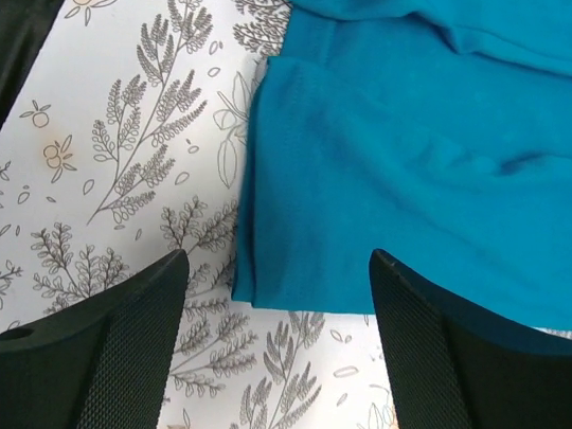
Input: Say which is more distant from the camera: the teal-blue t-shirt near (418, 158) or the point at (167, 207).
Output: The teal-blue t-shirt near (418, 158).
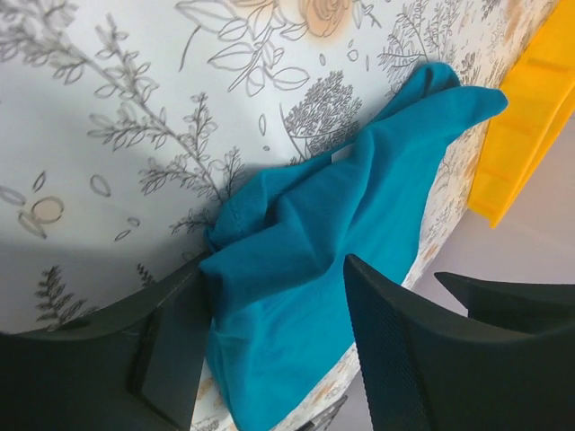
Input: Say which is more distant from the camera: the point at (535, 33) or the teal t-shirt near (359, 180).
Output: The point at (535, 33).
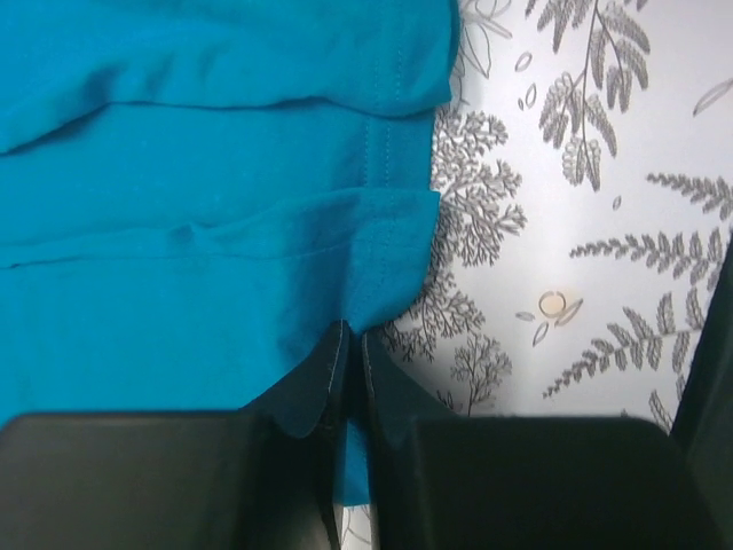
Input: Say which is more distant from the camera: the point at (454, 260) or the point at (69, 405).
Output: The point at (69, 405).
